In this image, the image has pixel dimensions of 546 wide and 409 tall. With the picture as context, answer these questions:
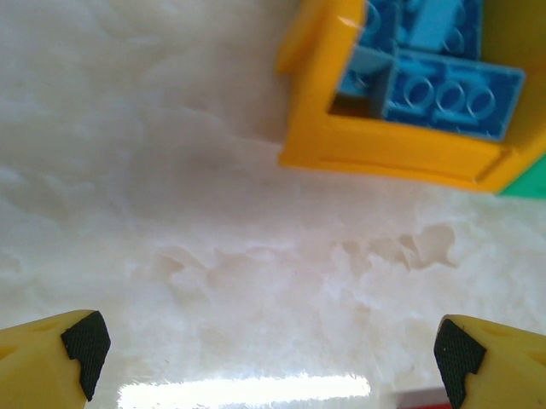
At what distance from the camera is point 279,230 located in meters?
0.176

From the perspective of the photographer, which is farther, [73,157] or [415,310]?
[415,310]

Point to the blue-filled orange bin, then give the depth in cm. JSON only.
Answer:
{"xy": [384, 157], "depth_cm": 14.9}

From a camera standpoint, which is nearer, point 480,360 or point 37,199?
point 480,360

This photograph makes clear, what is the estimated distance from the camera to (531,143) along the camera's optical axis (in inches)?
5.96

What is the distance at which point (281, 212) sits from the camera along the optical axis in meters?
0.176

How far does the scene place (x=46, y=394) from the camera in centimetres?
7.1

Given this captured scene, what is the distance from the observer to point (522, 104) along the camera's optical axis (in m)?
0.156

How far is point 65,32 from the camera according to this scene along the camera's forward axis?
150 millimetres

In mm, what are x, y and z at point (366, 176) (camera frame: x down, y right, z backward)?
(-17, 56, -189)

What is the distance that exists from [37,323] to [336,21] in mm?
118

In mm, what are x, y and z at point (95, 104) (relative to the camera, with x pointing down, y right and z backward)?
(-47, -79, -153)

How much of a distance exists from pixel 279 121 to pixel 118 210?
9.1 centimetres

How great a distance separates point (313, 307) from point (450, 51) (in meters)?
0.152

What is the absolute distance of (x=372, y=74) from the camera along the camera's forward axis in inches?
6.13

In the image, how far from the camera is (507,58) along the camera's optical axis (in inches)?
6.50

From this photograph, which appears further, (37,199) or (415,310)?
(415,310)

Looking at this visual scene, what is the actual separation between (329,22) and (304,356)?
157 mm
